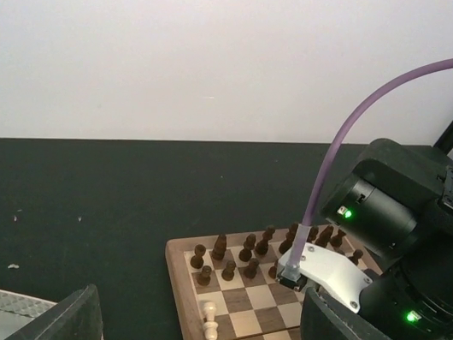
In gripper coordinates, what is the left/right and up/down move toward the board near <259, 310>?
right 6.5 centimeters, then down 22.0 centimeters
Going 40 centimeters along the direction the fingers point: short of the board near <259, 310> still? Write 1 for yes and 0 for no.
0
